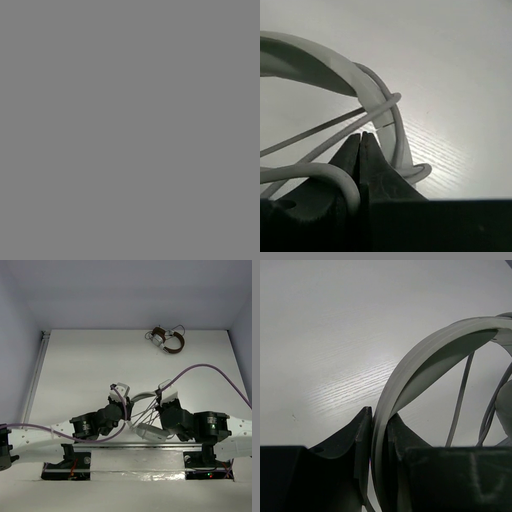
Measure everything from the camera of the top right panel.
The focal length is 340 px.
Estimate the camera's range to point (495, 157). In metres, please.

0.448m

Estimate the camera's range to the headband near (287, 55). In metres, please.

0.185m

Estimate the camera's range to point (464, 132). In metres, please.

0.446m

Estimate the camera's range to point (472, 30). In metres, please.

0.495m

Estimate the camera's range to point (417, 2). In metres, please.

0.484m

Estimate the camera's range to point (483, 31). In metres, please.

0.499m

